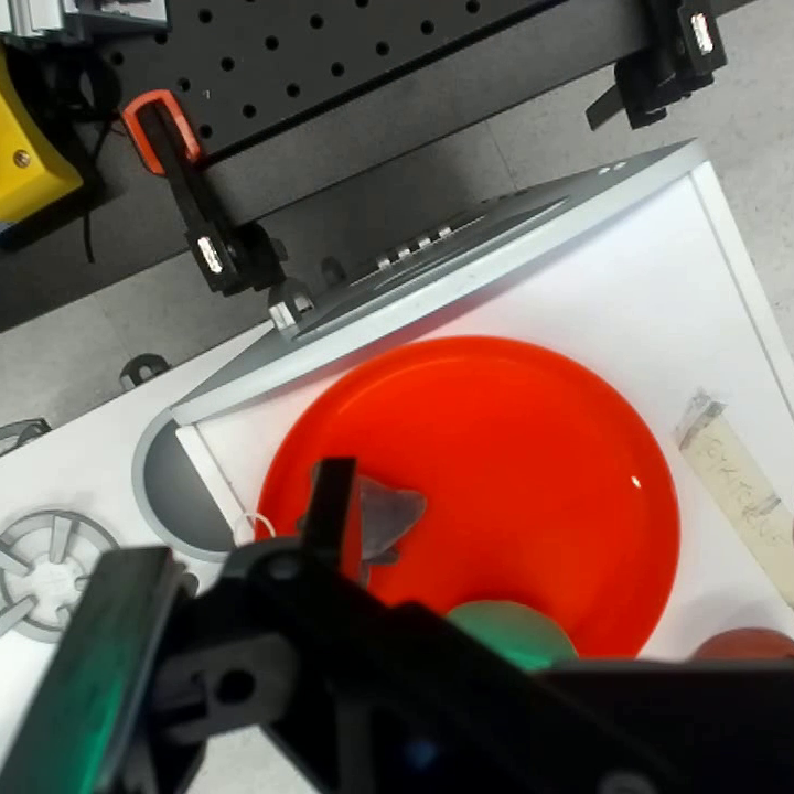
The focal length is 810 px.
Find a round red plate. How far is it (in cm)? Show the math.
Pixel: (474, 420)
Endpoints: (293, 428), (678, 533)
Apparent size = √((678 − 293)² + (533 − 428)²) = 399 px
Physical size ≈ 17.3 cm
Distance from the camera = focal length × physical size / apparent size = 810 × 17.3 / 399 = 35.1 cm
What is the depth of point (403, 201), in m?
1.098
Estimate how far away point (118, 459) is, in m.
0.750
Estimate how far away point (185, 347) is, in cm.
117.7
